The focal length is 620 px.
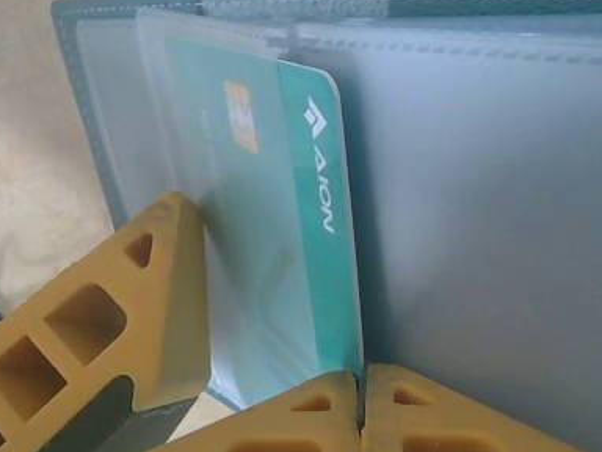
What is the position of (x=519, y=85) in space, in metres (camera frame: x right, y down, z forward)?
(0.023, -0.015, 0.061)

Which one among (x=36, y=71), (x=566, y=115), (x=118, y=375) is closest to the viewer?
(x=566, y=115)

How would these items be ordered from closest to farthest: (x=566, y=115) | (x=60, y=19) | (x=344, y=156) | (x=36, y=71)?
(x=566, y=115) < (x=344, y=156) < (x=60, y=19) < (x=36, y=71)

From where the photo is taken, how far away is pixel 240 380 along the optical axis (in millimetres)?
144

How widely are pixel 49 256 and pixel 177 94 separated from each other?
0.167m

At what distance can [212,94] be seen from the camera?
0.340 feet

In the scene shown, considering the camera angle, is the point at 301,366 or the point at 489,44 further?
the point at 301,366

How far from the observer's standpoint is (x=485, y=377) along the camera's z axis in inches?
3.28

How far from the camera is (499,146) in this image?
66 mm

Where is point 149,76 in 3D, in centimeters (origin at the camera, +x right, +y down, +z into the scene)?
(-2.9, -2.9, 12.2)

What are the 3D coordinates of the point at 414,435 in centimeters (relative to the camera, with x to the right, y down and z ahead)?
(1.3, 2.4, 7.3)

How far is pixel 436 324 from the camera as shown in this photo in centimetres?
8.6

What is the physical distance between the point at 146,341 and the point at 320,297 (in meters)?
0.030

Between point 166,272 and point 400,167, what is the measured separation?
0.051 meters

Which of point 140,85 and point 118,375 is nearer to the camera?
point 118,375

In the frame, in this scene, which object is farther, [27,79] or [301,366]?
[27,79]

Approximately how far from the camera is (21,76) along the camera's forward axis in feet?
0.642

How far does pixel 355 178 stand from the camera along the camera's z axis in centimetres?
8.6

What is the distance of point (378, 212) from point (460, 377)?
2.6cm

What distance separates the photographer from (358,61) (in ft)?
0.252

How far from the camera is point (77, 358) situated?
10.3 cm
